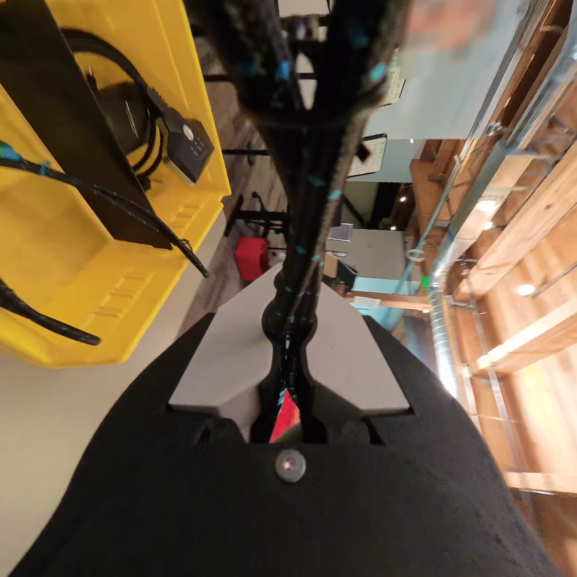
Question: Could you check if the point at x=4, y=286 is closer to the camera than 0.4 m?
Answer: Yes

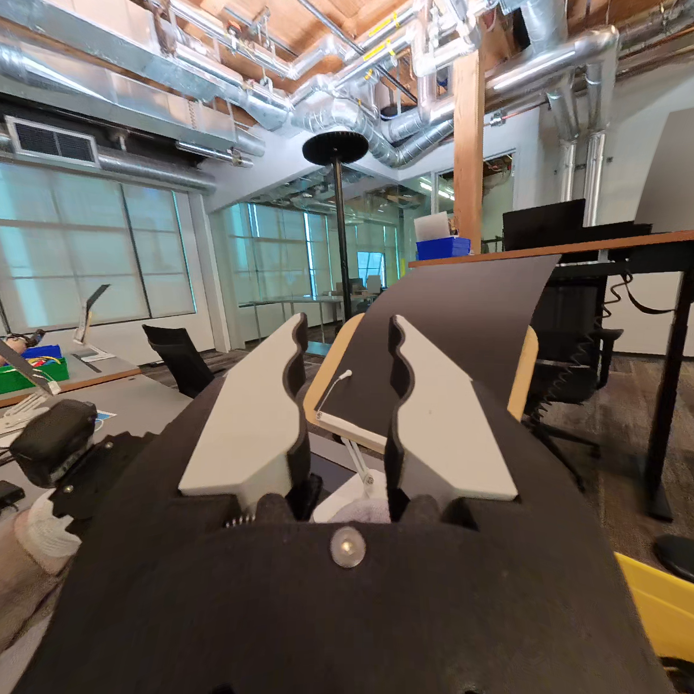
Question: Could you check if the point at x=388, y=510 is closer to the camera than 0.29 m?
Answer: No

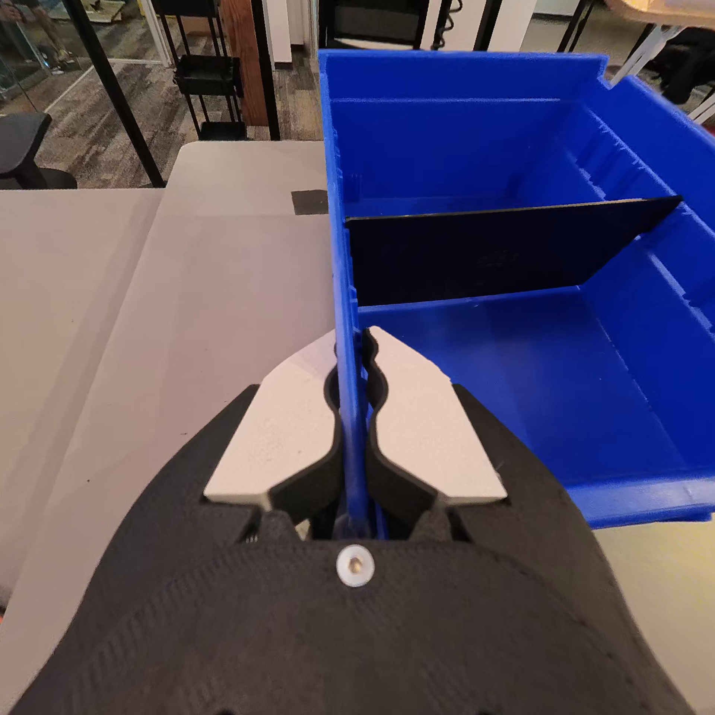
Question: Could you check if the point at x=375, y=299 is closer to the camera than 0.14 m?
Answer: No

